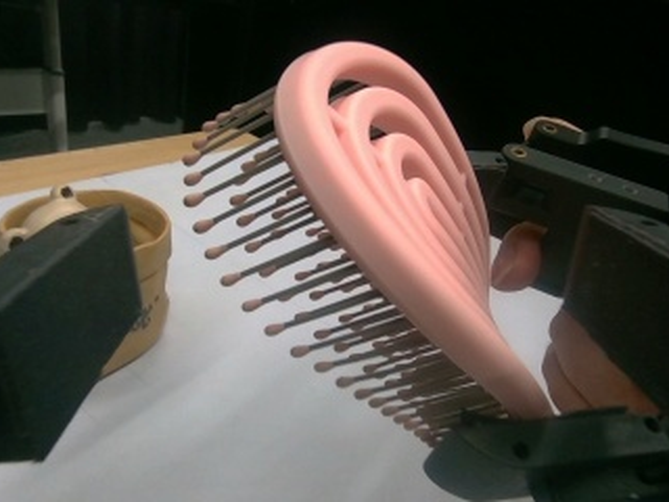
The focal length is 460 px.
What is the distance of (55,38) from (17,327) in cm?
177.6

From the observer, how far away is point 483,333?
0.215ft

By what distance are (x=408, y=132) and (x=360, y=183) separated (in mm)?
43

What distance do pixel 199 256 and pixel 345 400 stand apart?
0.164 meters

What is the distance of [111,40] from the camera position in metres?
1.940

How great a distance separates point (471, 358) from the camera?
6.7 cm

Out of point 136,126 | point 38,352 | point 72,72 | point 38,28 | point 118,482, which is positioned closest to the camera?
point 38,352

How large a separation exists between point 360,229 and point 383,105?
0.039 m

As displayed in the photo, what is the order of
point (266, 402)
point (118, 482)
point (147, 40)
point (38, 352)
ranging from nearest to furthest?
point (38, 352) → point (118, 482) → point (266, 402) → point (147, 40)

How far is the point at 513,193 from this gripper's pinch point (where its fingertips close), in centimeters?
6.4

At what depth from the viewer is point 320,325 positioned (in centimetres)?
32.3

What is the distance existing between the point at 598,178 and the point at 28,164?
484 millimetres

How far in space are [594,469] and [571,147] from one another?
0.106 metres

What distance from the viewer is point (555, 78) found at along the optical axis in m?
0.978

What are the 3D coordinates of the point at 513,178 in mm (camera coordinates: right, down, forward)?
(56, -22, 141)

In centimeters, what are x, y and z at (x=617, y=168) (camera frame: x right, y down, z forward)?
(9.2, -2.7, 14.7)

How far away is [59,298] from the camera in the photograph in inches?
2.54

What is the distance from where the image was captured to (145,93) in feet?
7.326

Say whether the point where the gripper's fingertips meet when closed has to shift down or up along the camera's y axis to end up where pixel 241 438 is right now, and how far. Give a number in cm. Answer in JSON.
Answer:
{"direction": "down", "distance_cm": 10.1}

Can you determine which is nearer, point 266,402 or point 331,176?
point 331,176

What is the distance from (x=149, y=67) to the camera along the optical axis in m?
2.164

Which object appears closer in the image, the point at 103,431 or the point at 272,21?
the point at 103,431

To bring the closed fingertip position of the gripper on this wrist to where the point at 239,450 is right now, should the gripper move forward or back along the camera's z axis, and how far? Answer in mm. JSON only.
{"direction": "forward", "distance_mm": 119}

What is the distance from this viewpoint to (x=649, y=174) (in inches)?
5.71

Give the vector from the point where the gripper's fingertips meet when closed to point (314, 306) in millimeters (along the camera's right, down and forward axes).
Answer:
(-19, 46, 233)

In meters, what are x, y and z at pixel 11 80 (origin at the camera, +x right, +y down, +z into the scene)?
(-1.052, -0.555, 1.463)
